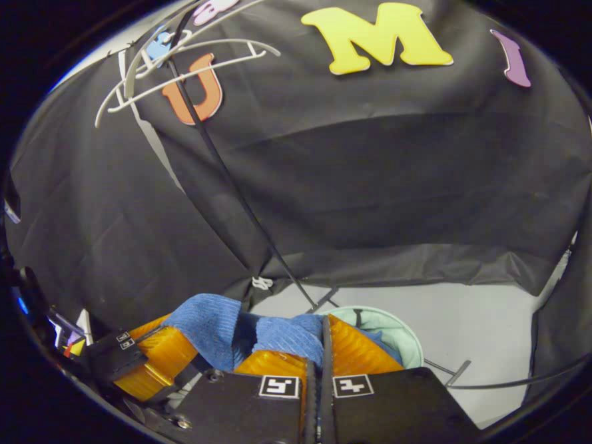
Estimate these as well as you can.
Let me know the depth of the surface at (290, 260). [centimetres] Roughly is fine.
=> Around 108 cm
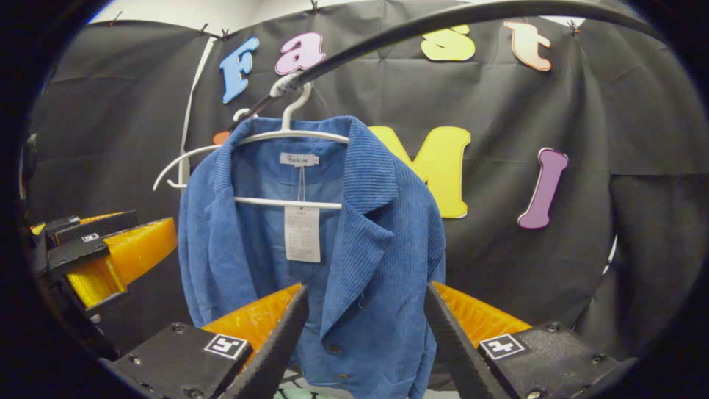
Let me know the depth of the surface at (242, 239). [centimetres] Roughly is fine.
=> Around 28 cm
